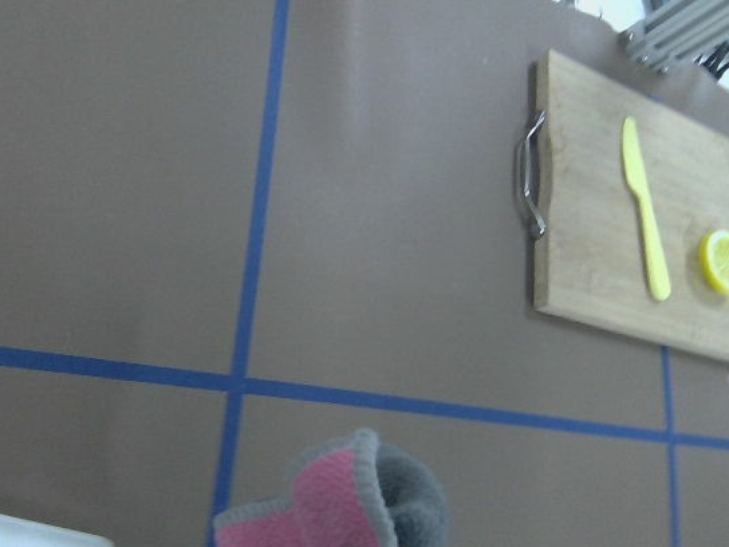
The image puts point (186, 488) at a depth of 344 mm.
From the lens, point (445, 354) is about 451 mm away.
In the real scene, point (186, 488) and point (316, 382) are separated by 101 mm, point to point.
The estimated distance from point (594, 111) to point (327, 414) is 372 mm.
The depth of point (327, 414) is 395 mm.
